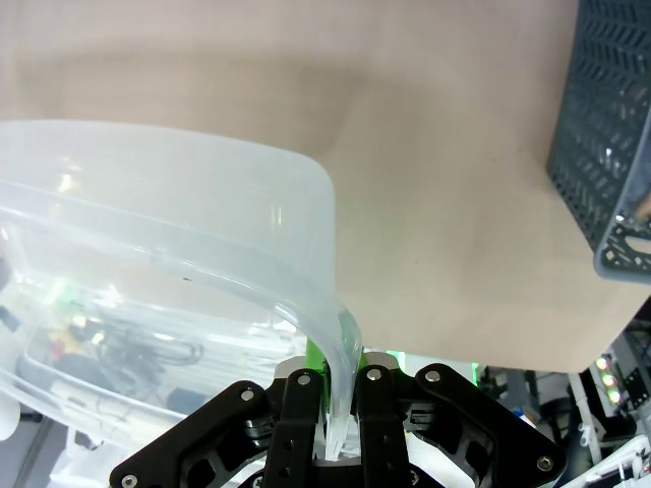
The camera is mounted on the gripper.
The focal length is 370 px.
Input: Work out how far the spot at pixel x=110, y=83 is from the camera's viewpoint.
Output: 27.7 cm.
Input: Say which is more distant from the camera: the spot at pixel x=502, y=395 or the spot at pixel x=496, y=155.
Output: The spot at pixel x=502, y=395.
Input: Distance from the spot at pixel x=110, y=83 to the spot at pixel x=374, y=100?
Output: 24.1 cm.
Input: Could you estimate how far the spot at pixel x=243, y=130 is from the camera?
Output: 30.0 cm.
Input: Depth reading at the spot at pixel x=473, y=159?
Output: 29.4 cm.
Input: What is the distance between the spot at pixel x=496, y=155 and the spot at pixel x=502, y=395, measured point to point?
Output: 165.1 cm.
Input: Camera distance of the spot at pixel x=479, y=358?
Output: 45.4 cm.
Input: Where along the depth axis is the spot at pixel x=374, y=100, counting from the camera?
Output: 27.4 cm.
